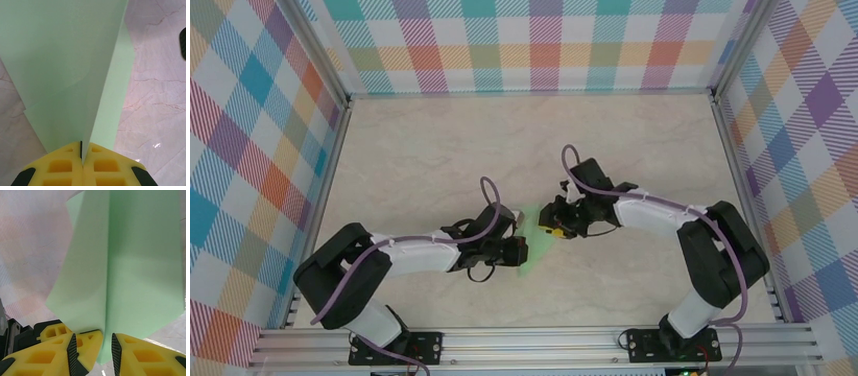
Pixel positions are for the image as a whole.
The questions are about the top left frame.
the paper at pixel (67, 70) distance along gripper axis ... 0.03 m
